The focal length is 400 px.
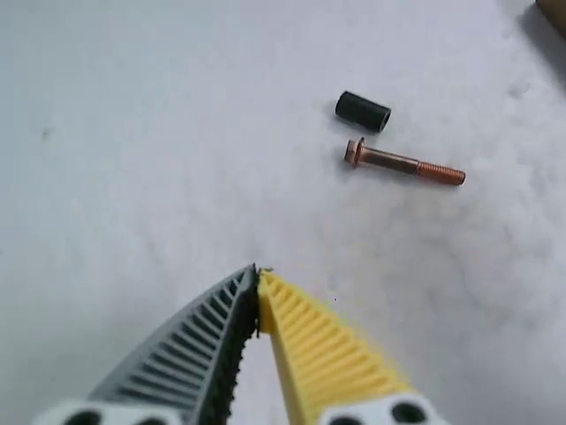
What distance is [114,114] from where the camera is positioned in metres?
0.27

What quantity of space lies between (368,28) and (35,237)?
0.26 m

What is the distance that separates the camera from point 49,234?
0.23 meters

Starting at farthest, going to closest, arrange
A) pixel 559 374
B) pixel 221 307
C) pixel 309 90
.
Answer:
pixel 309 90
pixel 559 374
pixel 221 307

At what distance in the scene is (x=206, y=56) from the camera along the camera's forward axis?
11.27 inches

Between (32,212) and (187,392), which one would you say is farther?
(32,212)

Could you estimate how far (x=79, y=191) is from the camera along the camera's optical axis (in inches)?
9.65

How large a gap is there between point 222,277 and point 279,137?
0.10 meters

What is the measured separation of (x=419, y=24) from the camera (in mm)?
290

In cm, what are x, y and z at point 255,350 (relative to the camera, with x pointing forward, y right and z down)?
(20.2, -1.0, 7.2)

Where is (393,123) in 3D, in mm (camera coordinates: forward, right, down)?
(255, 75, -53)

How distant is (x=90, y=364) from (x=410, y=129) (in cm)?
22.5

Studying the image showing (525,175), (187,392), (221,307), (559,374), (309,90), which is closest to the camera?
(187,392)

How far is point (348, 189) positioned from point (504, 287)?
97 millimetres

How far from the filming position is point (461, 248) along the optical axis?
0.22m

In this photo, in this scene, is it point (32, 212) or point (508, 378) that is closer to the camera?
point (508, 378)

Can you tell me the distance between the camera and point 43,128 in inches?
10.45

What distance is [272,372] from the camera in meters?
0.20

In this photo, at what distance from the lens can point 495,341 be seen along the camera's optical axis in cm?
19.9

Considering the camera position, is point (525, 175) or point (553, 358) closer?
point (553, 358)

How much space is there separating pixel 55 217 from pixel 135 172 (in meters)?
0.05

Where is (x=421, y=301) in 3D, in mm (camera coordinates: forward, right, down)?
(209, 76, 49)

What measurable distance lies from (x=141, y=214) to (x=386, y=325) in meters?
0.15
